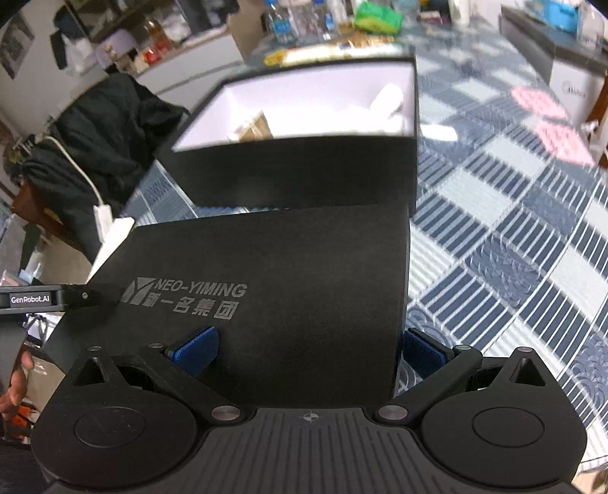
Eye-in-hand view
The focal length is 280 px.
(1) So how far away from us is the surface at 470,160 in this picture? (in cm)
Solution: Around 32 cm.
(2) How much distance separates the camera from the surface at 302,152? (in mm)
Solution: Somewhere near 257 mm.
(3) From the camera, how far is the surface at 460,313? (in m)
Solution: About 0.24 m from the camera.
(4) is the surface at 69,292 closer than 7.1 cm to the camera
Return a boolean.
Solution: false
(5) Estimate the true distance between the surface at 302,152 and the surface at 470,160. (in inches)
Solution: My estimate is 9 in.
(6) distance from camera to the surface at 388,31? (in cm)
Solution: Its depth is about 59 cm.
